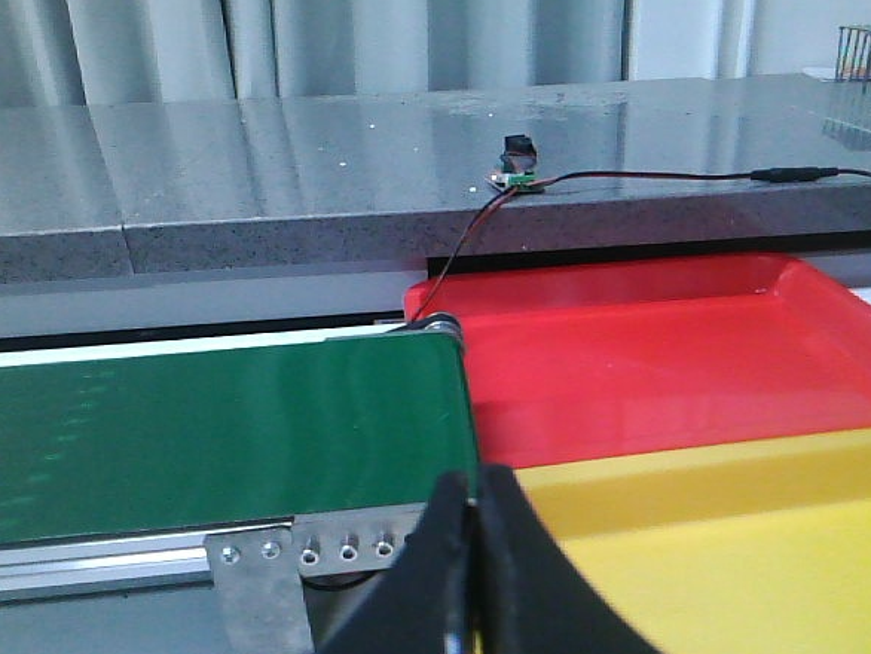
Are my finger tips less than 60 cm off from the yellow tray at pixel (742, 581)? yep
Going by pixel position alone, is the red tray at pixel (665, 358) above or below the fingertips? above
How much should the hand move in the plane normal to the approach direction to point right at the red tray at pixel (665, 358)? 13.5 cm right, then 13.6 cm down
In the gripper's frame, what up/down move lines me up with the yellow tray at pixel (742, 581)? 15.6 cm down
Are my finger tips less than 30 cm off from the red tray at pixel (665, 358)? nope
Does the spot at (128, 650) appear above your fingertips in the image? nope
